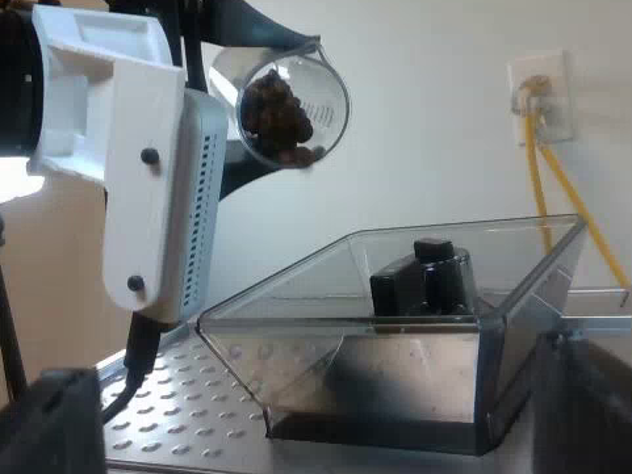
### How far is the machine seen at [189, 416] from where the picture was taken?
(1) 74 cm
(2) 38 cm
2

### Is the distance from the camera to the point at [267, 364] greater than the distance to the point at [279, 215]?
(1) Yes
(2) No
2

### Is the distance from the camera to the point at [88, 234] smaller than the distance from the camera to the point at [414, 113]?
(1) No
(2) Yes
1

### Let me know whether the point at [388, 163] is farther from the camera than 80 cm.
(1) Yes
(2) No
1

### depth of the point at [210, 21]
(1) 21 cm
(2) 13 cm
(3) 56 cm
(4) 34 cm
4

